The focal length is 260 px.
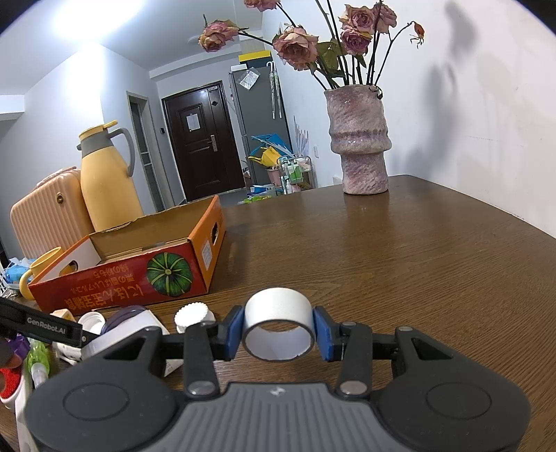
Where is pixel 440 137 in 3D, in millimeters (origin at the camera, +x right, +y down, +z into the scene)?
(379, -267, 477)

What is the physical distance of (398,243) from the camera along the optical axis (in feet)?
1.053

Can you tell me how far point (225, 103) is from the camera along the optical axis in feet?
13.251

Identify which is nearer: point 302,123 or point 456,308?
point 456,308

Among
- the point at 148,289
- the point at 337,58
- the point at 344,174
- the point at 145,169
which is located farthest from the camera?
the point at 145,169

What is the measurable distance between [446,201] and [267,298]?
0.456 m

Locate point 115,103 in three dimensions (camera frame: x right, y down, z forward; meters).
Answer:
(-2.026, -1.832, 2.351)

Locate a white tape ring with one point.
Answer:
[278, 325]

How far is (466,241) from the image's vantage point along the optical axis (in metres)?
0.286

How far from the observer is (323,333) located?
108 mm

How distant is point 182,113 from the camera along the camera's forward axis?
4.027 m

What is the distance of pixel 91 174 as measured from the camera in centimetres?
47.1

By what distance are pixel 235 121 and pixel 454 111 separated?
446.4 cm

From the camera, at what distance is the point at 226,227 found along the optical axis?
1.705 ft

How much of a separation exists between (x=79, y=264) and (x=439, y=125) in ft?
2.805

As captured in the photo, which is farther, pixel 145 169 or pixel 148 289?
pixel 145 169

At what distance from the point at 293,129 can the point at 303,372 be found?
265.6 cm

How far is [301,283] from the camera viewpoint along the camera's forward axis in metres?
0.286
